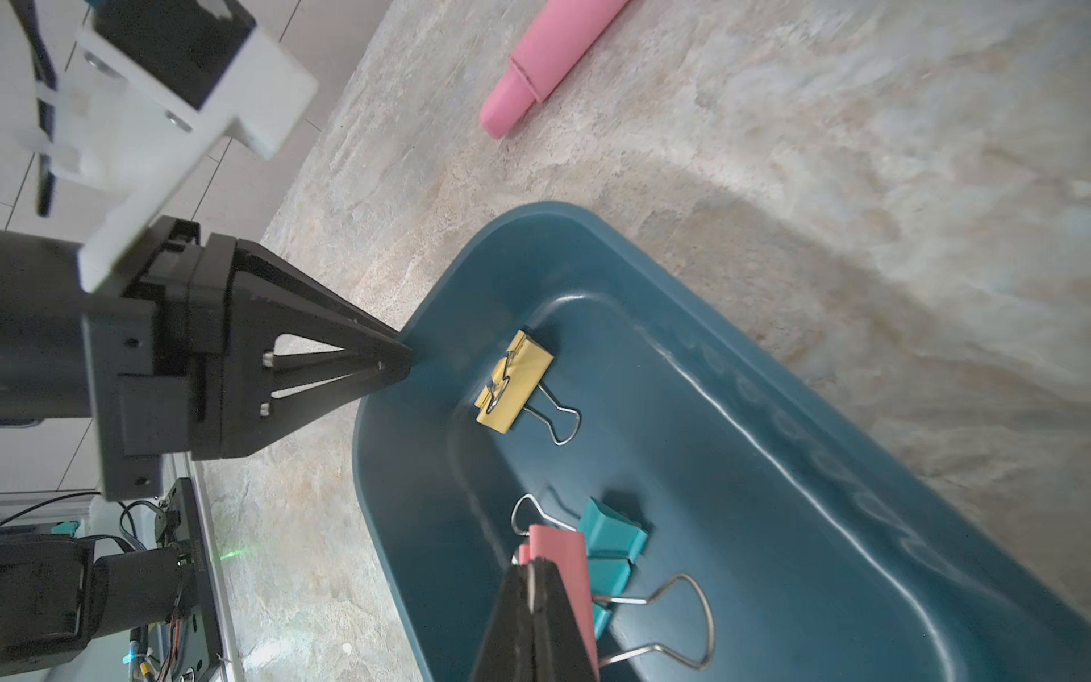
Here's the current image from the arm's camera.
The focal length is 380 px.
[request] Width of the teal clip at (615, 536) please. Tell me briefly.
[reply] Around 2.1cm, I'd say.
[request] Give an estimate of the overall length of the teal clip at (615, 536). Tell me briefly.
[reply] My estimate is 3.0cm.
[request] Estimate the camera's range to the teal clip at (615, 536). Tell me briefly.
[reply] Somewhere near 17.0cm.
